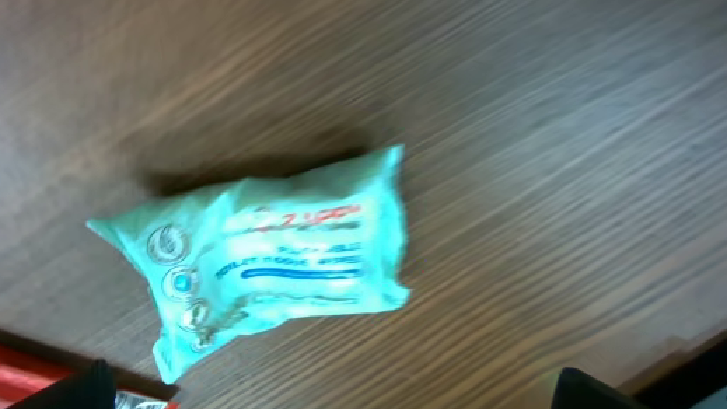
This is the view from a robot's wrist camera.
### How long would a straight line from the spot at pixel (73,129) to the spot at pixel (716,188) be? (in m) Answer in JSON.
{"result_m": 0.346}

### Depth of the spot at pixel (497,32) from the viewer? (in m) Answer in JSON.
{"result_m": 0.203}

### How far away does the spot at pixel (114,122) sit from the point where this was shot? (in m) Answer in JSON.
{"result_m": 0.169}

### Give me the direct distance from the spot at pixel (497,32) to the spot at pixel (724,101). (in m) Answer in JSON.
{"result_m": 0.151}

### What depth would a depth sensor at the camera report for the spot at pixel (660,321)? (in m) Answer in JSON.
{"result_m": 0.328}

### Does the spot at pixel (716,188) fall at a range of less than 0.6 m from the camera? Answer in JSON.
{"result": true}

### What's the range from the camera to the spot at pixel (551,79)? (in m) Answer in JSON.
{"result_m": 0.220}

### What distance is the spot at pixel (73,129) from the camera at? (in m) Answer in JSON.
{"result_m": 0.166}

